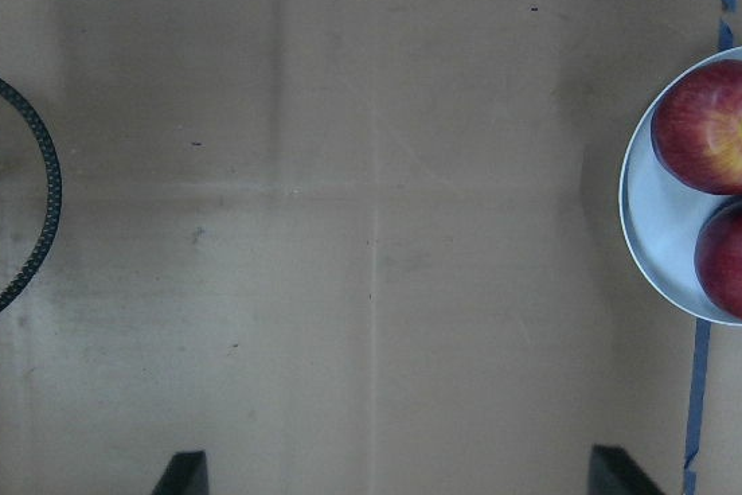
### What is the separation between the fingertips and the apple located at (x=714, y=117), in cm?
29.4cm.

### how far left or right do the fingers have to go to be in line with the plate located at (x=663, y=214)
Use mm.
195mm right.

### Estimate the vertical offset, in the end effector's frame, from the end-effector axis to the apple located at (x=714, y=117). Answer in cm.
10.6cm up.

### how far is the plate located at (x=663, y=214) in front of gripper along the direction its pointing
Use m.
0.263m.

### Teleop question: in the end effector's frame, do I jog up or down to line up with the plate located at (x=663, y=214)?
Up.

